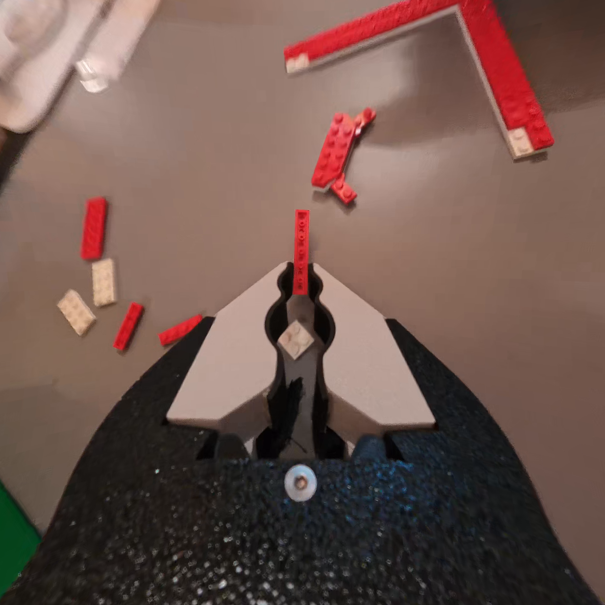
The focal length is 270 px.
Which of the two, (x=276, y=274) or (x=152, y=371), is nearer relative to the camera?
(x=152, y=371)

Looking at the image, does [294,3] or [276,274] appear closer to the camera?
[276,274]

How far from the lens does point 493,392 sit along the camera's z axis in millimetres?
135

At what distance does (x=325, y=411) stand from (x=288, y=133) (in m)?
0.185

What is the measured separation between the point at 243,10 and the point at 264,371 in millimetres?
293

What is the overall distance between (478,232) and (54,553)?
0.616ft

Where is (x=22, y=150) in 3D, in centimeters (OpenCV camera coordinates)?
(-26.4, -14.3, 24.7)

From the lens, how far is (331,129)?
16.6cm

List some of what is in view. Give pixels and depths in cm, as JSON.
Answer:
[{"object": "small tan square plate", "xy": [295, 343], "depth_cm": 15.9}, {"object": "small red sub-assembly", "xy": [336, 151], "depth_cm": 16.3}, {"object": "long thin red plate", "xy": [301, 239], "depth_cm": 15.1}]

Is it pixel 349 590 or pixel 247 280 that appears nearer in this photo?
pixel 349 590

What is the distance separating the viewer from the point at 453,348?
142 millimetres

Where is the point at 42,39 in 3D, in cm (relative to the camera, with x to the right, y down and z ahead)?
(-25.9, -26.2, 25.8)

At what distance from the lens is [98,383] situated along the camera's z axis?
18.7 centimetres

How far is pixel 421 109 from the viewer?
167 mm

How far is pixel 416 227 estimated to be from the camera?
0.512ft

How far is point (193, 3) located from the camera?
8.97 inches

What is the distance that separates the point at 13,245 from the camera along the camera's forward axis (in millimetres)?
229

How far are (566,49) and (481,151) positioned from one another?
75mm
